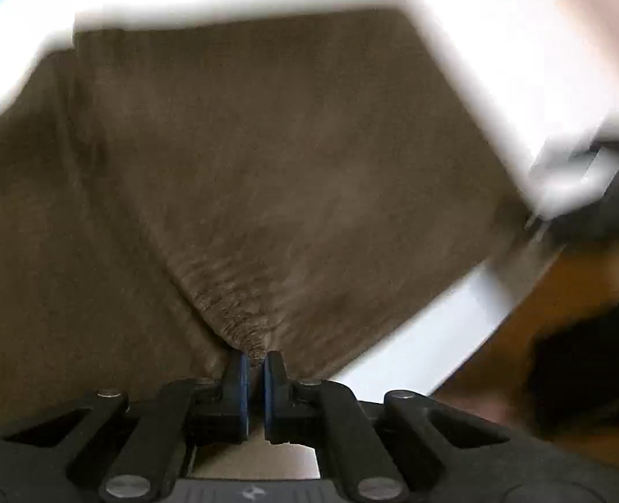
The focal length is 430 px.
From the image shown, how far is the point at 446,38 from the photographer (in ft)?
1.364

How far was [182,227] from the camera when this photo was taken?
208 millimetres

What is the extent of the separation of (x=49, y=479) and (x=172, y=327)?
0.139 meters

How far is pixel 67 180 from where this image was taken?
0.632 ft

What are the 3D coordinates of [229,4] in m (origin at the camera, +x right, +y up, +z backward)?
(-0.060, 0.203, -0.308)

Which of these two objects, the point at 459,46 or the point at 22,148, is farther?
the point at 459,46

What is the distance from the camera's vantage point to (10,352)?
157 mm

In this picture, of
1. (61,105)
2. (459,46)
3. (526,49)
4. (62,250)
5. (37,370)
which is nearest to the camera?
(37,370)

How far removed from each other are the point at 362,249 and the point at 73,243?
0.157 m

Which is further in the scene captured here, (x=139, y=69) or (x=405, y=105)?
(x=405, y=105)

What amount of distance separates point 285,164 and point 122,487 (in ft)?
0.692

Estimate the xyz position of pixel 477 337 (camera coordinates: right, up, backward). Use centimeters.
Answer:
(12.0, -6.0, -28.5)

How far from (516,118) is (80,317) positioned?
1.466ft

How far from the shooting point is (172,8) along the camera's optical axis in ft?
0.931

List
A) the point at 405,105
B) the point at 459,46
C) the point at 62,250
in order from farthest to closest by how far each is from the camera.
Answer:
the point at 459,46
the point at 405,105
the point at 62,250

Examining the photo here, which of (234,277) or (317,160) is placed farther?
(317,160)

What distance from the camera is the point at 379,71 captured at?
0.318 meters

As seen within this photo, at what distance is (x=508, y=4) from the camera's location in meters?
0.557

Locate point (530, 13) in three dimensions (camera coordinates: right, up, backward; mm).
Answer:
(391, 403, -584)

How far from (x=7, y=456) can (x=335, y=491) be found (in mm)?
58

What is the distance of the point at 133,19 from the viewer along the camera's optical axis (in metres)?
0.262

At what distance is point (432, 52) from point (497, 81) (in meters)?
0.121

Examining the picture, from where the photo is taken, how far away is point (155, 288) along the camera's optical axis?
0.638 feet
